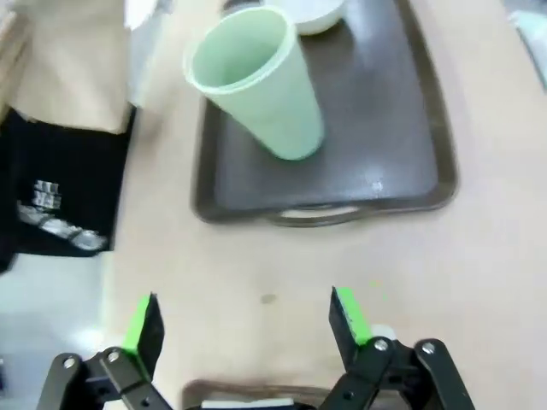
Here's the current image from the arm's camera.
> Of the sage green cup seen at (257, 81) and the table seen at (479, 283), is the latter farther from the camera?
yes
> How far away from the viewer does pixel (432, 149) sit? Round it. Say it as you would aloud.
thirty centimetres
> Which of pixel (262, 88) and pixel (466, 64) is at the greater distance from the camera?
pixel (466, 64)
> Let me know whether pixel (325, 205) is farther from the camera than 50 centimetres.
no
